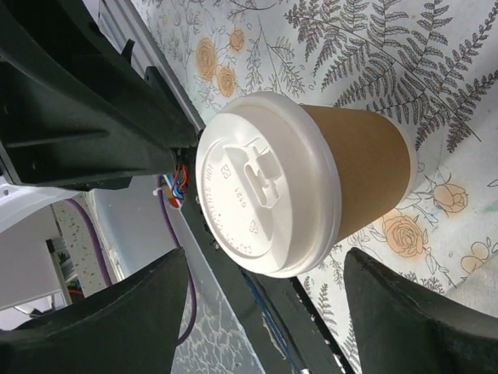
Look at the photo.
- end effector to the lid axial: 28 mm
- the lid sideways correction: 1 mm to the right
